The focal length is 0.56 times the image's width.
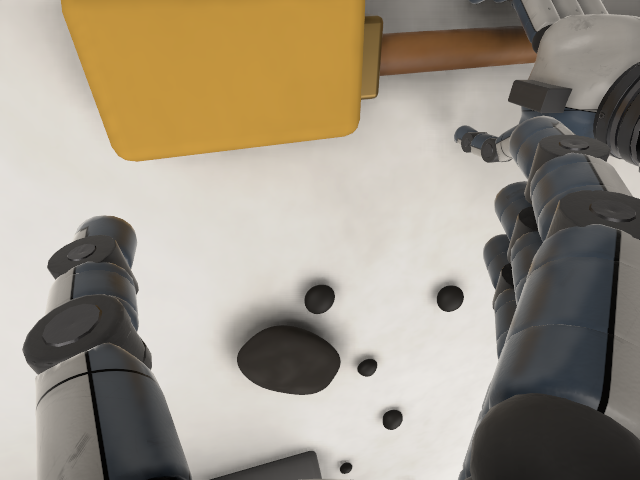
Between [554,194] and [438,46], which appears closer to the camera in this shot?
[554,194]

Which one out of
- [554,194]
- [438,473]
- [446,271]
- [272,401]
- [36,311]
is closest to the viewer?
[554,194]

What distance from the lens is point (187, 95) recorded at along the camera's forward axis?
0.244 m

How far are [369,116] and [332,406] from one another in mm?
528

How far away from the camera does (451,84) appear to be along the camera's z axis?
1.228 ft

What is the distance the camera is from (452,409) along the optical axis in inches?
31.53

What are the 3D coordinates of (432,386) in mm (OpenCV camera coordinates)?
(223, 290, 721)

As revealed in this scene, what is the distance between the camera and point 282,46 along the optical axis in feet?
0.797

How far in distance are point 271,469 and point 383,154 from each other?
65.2cm

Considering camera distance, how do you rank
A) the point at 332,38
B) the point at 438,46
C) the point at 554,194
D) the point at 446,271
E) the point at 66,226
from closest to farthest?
the point at 554,194 < the point at 332,38 < the point at 438,46 < the point at 66,226 < the point at 446,271

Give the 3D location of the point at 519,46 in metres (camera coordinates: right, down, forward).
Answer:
(0.173, -0.168, 0.316)

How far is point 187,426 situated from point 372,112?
1.839 feet

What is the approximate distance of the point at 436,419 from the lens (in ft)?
2.656

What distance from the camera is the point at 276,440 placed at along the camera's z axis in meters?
0.692

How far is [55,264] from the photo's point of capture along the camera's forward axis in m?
0.108

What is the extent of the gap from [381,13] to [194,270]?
1.074 ft

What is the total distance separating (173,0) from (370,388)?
640 mm

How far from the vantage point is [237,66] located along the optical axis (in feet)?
0.795

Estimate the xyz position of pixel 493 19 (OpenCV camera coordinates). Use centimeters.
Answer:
(16.6, -21.1, 34.8)

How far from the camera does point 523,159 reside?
0.107 meters

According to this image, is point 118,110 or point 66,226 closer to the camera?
point 118,110

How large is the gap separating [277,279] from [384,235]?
5.84 inches

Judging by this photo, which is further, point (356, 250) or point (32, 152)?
point (356, 250)
